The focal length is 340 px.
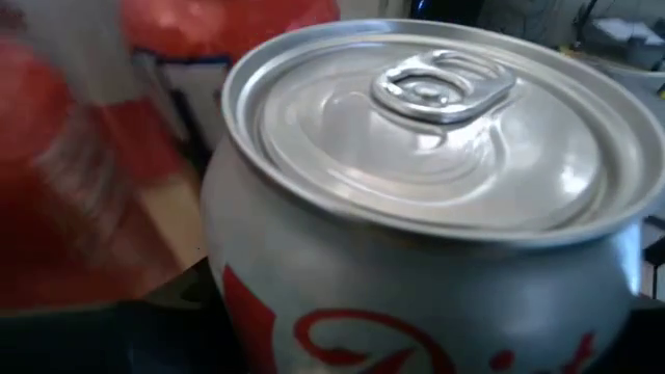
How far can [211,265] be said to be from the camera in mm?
74

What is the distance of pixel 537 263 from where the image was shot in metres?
0.059

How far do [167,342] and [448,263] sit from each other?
4.4cm

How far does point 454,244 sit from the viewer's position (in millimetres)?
57

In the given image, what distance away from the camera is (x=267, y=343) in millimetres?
64

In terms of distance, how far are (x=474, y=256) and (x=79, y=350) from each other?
0.184 ft

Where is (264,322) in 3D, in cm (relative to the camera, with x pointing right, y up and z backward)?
(-1.3, -2.5, -6.3)

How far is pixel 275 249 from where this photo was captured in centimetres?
6.4

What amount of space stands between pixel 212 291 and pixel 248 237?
0.013 metres

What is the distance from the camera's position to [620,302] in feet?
0.193

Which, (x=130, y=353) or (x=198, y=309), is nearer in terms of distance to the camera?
(x=130, y=353)

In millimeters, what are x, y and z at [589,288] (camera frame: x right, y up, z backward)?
(45, -17, -59)

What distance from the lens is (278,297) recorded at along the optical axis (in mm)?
62

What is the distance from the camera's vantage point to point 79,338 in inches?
1.45
